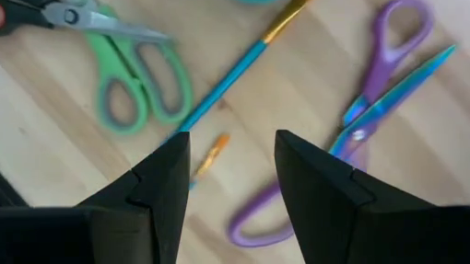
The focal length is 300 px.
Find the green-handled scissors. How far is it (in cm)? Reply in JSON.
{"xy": [124, 71], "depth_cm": 22.2}
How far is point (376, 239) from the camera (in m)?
0.05
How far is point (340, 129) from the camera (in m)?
0.22
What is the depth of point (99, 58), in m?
0.22
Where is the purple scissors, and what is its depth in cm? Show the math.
Pixel: (376, 102)
Edge pixels: (331, 147), (431, 13)
Apparent size = sqrt((431 - 331)^2 + (147 - 13)^2) = 167 px
Actual size ≈ 11.4 cm
Distance from the camera = focal length * actual size / apparent size = 300 * 11.4 / 167 = 20.5 cm
